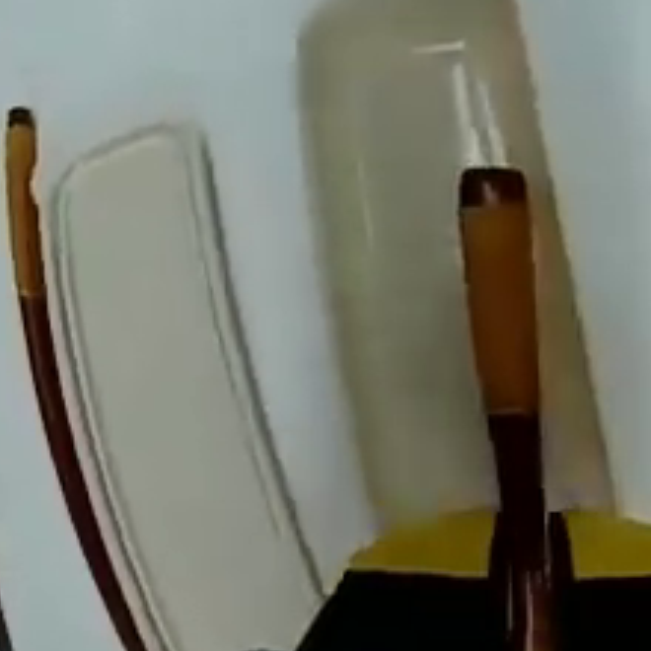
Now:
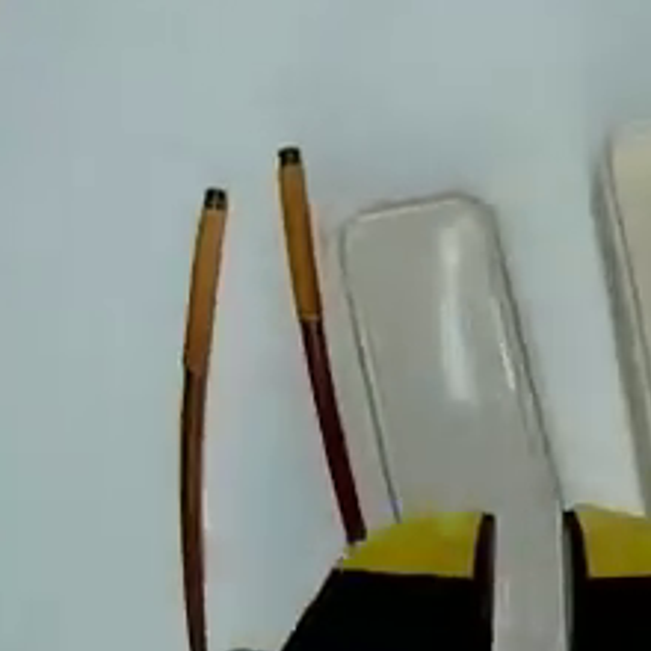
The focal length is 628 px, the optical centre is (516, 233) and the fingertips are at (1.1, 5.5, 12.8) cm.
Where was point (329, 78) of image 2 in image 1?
[85, 13]
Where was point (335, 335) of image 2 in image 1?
[55, 310]
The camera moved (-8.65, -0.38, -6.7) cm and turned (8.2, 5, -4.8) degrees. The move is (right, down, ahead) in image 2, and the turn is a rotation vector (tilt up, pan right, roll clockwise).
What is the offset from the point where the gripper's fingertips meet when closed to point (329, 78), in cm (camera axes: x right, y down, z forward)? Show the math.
Same point in image 1: (85, 13)
Lens distortion: too large to triangulate
Depth ≈ 22.2 cm
Right of the camera ≈ -7.0 cm
Down from the camera ≈ -5.8 cm
From the fingertips = (right, down, depth) - fingertips = (-7.0, -5.8, 22.2) - (1.1, 5.5, 12.8) = (-8.1, -11.3, 9.4) cm
Is that point where the fingertips would close? no
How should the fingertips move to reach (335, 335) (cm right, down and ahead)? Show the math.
Same point in image 1: (55, 310)
Lens distortion: too large to triangulate
Depth ≈ 19.3 cm
Right of the camera ≈ -5.8 cm
Down from the camera ≈ 3.3 cm
From the fingertips = (right, down, depth) - fingertips = (-5.8, 3.3, 19.3) - (1.1, 5.5, 12.8) = (-6.9, -2.2, 6.5) cm
Is that point where the fingertips would close? no
